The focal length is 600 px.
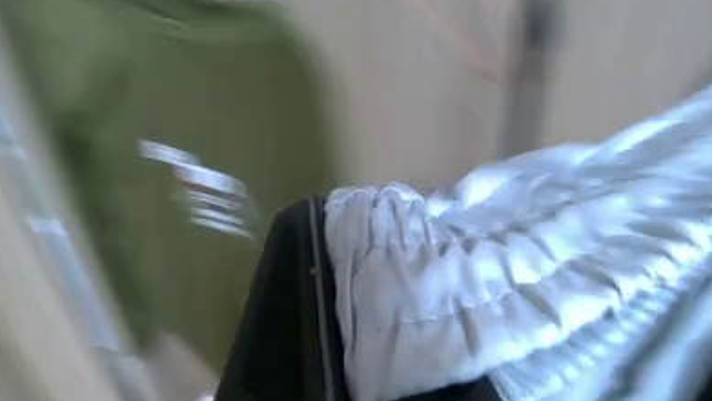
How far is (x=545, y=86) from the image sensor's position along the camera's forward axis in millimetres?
1094

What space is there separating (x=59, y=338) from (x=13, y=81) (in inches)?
15.77

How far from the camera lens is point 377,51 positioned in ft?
2.88

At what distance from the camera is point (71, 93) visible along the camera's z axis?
1.809 ft

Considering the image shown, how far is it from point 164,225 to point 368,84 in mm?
419

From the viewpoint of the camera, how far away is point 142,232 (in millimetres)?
654

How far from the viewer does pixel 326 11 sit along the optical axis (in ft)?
2.65

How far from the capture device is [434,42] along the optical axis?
3.001 ft

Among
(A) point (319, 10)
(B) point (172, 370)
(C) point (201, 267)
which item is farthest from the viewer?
(B) point (172, 370)

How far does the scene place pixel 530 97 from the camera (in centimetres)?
109.0

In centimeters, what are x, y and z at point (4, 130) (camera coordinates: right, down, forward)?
(-39.7, -8.1, 64.0)

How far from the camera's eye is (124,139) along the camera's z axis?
54.9 centimetres

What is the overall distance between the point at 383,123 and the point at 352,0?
0.21m

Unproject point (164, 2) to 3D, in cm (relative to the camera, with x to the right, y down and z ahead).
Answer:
(-12.9, -13.3, 40.1)

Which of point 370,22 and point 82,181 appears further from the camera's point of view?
point 370,22

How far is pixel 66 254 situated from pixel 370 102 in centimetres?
48.9

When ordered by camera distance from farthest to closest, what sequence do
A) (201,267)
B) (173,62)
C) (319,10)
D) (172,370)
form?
(172,370), (319,10), (201,267), (173,62)

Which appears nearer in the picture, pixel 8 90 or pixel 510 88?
pixel 8 90

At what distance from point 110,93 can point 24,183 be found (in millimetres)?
260

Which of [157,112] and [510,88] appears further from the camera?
[510,88]

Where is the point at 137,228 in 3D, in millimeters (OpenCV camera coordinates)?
(-249, 32, 655)

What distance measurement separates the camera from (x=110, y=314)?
841 millimetres

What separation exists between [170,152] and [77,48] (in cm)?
12.1
